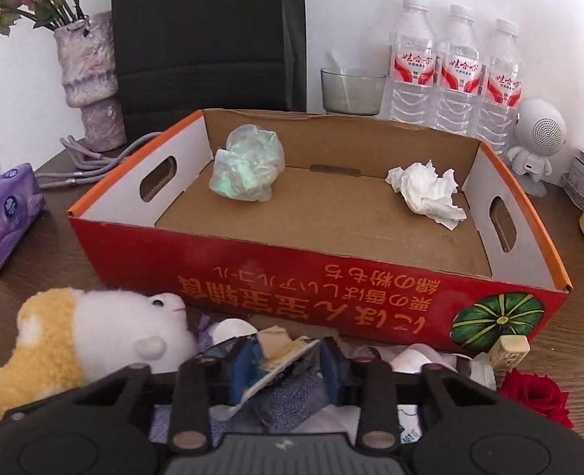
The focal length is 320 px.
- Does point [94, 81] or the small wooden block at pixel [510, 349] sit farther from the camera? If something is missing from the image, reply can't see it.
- point [94, 81]
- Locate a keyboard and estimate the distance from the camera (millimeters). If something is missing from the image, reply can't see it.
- can't see it
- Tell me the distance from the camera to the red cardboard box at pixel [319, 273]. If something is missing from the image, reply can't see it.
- 161 millimetres
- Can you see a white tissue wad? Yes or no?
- yes
